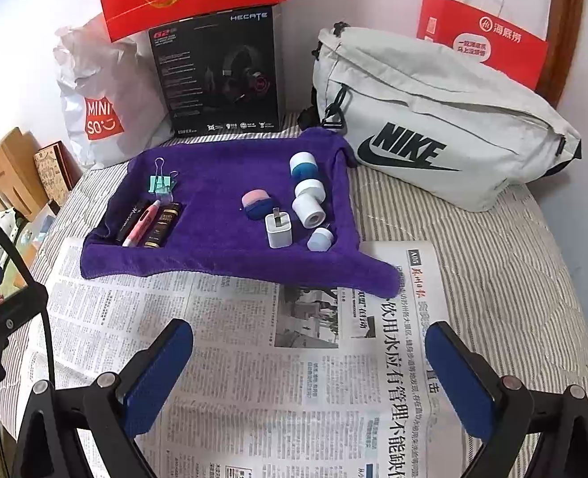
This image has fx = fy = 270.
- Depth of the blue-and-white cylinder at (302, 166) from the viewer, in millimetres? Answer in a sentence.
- The blue-and-white cylinder at (302, 166) is at a depth of 344 mm.
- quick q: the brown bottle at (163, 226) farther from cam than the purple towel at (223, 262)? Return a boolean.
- true
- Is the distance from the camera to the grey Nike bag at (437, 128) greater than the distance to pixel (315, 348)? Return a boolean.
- true
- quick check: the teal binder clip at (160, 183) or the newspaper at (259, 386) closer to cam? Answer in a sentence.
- In the depth comparison of the teal binder clip at (160, 183) and the newspaper at (259, 386), the closer one is the newspaper.
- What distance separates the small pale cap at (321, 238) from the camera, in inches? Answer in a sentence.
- The small pale cap at (321, 238) sits 11.4 in from the camera.
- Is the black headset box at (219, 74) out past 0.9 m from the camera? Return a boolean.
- false
